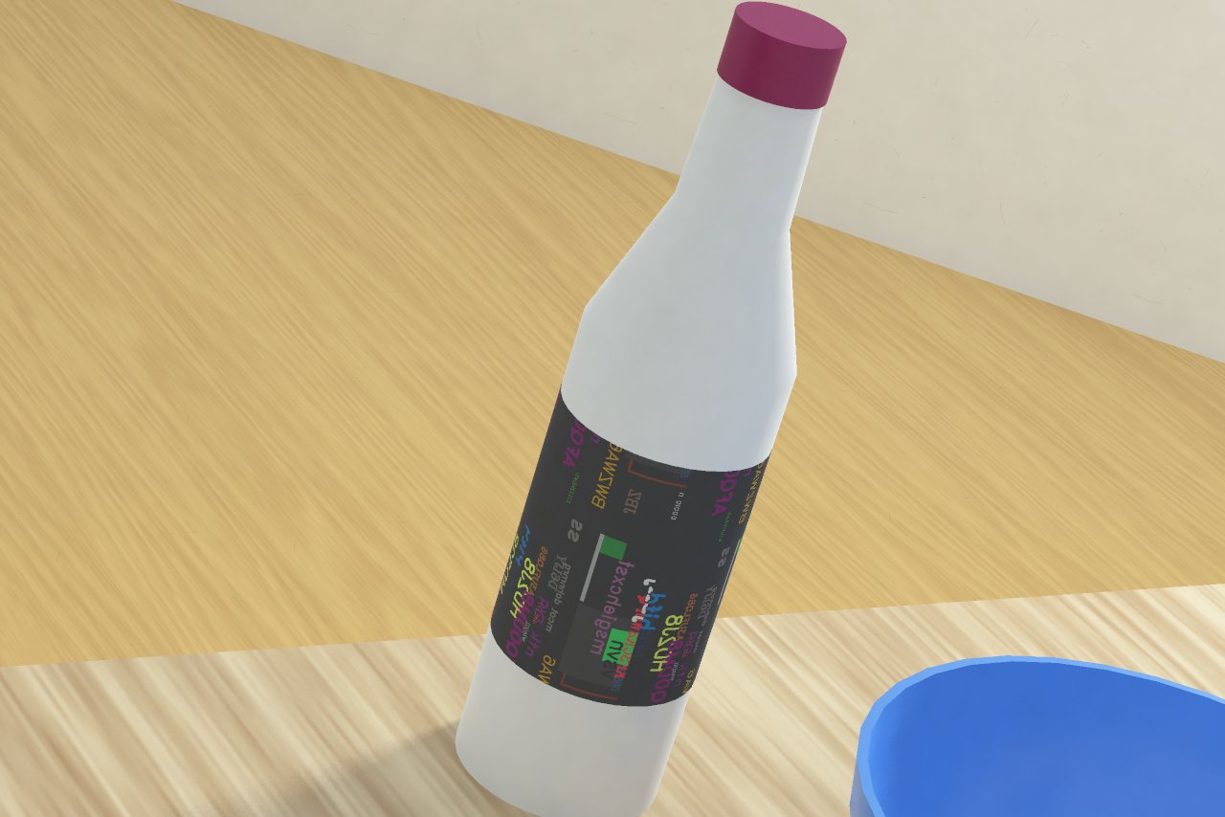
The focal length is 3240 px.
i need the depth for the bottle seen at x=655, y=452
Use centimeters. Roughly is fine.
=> It's 85 centimetres away.
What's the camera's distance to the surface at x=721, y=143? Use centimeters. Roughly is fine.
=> 84 centimetres, roughly.
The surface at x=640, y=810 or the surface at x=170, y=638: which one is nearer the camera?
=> The surface at x=640, y=810 is nearer.
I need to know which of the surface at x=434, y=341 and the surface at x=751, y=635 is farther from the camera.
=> That would be the surface at x=434, y=341.
